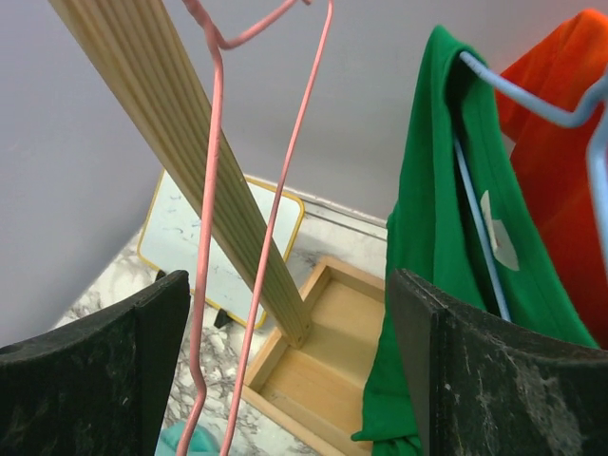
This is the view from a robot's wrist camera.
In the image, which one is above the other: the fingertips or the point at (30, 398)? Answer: the fingertips
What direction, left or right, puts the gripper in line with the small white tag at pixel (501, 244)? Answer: right
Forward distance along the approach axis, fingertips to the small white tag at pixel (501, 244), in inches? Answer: 1.0 inches
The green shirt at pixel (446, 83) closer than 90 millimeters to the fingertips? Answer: no
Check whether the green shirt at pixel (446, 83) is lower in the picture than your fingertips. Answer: no
